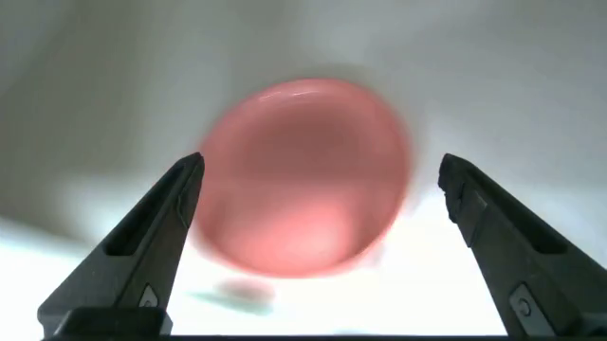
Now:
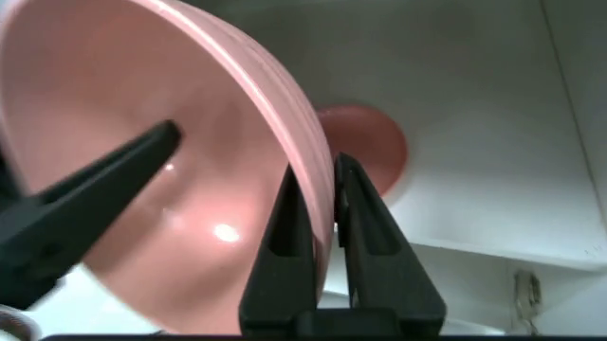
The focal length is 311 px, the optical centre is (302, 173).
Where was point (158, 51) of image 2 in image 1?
out of view
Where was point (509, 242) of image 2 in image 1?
out of view
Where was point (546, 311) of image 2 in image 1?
out of view
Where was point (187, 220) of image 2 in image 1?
out of view
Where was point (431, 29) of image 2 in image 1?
out of view
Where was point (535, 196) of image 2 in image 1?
out of view
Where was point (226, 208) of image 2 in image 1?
out of view
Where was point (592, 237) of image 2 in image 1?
out of view
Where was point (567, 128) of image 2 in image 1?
out of view
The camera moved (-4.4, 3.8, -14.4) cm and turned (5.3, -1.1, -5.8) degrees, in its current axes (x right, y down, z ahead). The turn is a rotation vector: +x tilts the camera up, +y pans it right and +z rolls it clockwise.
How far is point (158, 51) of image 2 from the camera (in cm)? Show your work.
In image 1: out of view, so can't triangulate
Depth by eye ≈ 13.2 cm
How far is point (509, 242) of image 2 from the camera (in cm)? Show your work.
In image 1: out of view, so can't triangulate
Depth by eye ≈ 27.6 cm
